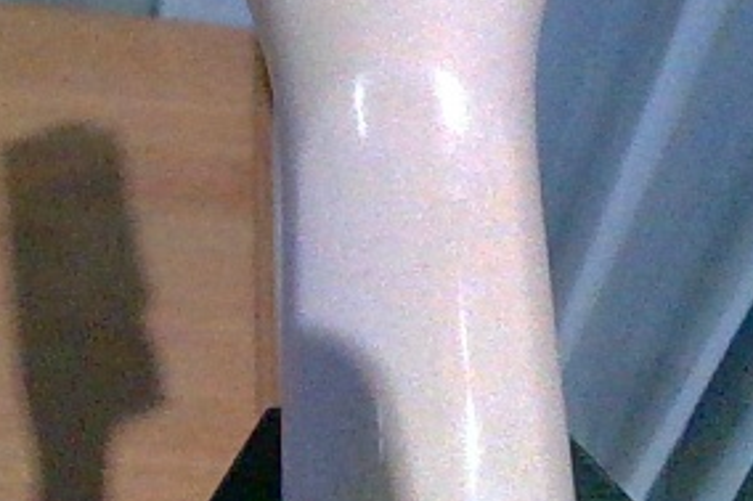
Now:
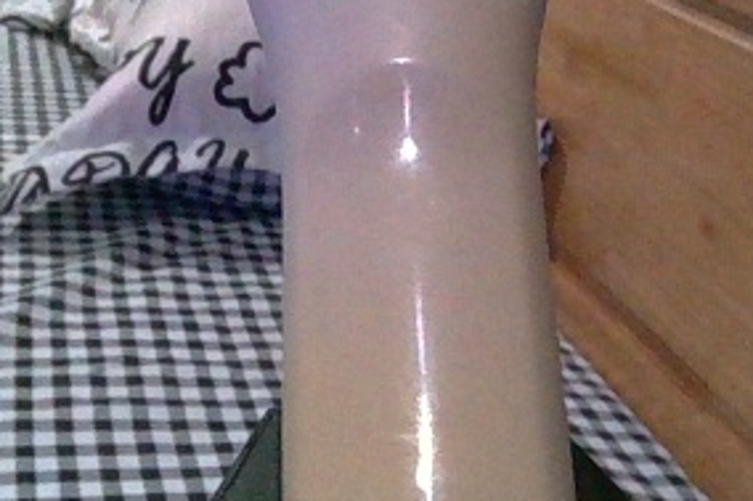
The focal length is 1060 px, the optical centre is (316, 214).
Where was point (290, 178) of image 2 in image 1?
moved
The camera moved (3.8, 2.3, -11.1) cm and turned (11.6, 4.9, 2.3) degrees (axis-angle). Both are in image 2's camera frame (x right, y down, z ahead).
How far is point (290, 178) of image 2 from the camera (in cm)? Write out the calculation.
Match in image 1: it moved, so can't triangulate
Depth ≈ 9.4 cm
